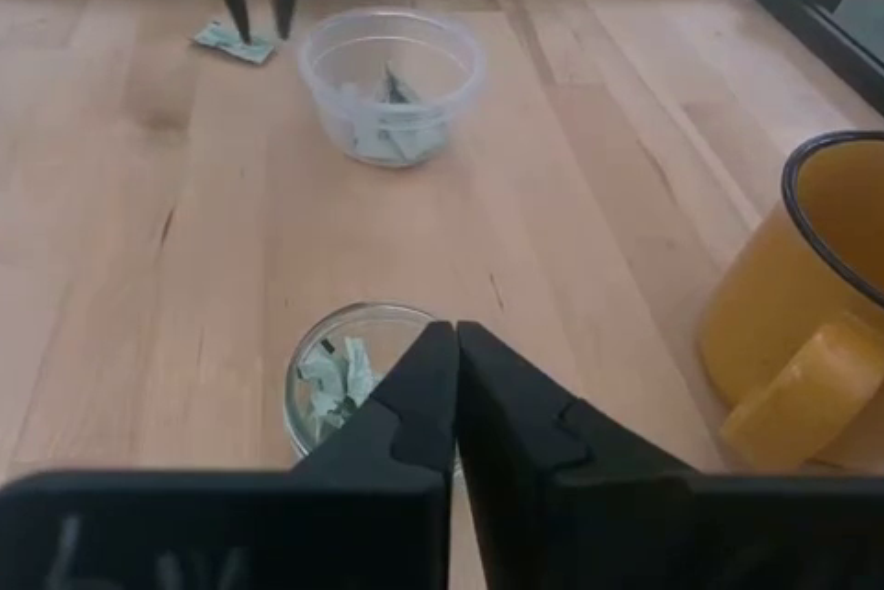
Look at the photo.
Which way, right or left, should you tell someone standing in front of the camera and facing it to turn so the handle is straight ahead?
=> left
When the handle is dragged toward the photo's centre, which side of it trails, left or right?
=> right
